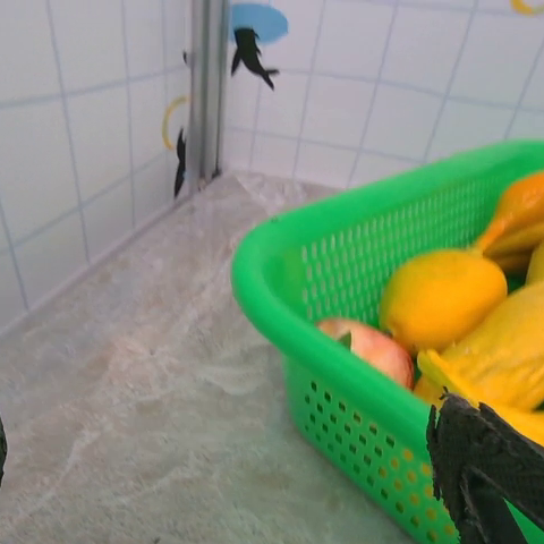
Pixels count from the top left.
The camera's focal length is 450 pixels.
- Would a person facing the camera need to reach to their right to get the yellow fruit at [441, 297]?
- no
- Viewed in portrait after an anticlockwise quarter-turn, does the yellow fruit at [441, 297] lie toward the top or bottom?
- top
